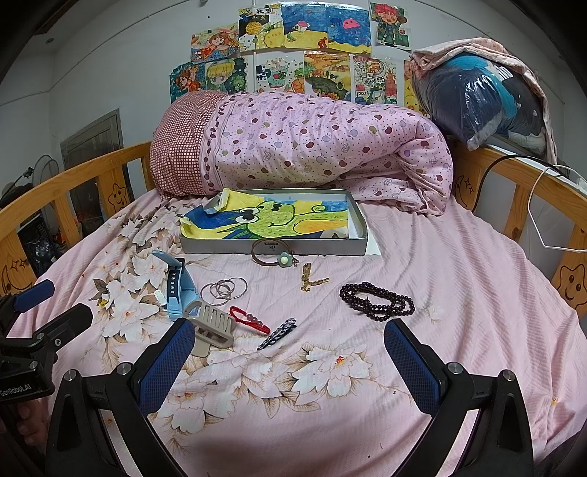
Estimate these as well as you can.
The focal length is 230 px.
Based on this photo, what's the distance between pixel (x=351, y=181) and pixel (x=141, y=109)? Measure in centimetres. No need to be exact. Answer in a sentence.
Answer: The distance separating pixel (x=351, y=181) and pixel (x=141, y=109) is roughly 146 centimetres.
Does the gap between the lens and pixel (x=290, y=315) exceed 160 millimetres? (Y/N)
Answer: Y
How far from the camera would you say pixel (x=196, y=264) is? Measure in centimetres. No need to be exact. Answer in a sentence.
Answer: From where the picture was taken, pixel (x=196, y=264) is about 37 centimetres away.
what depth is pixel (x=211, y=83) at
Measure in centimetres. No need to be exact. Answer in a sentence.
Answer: The distance from the camera to pixel (x=211, y=83) is 98 centimetres.
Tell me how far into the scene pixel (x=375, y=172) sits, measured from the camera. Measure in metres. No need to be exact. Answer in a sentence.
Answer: The z-distance from the camera to pixel (x=375, y=172) is 0.57 metres.
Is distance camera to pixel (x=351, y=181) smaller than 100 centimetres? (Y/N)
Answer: Y
